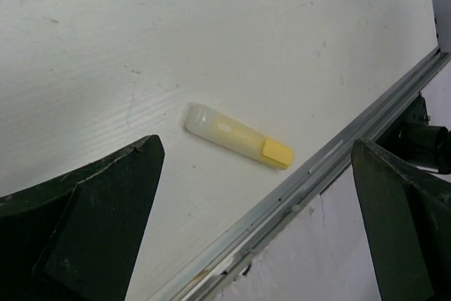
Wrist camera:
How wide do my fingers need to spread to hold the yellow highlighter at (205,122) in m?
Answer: 0.022 m wide.
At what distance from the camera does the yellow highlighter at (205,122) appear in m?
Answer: It's roughly 0.270 m from the lens.
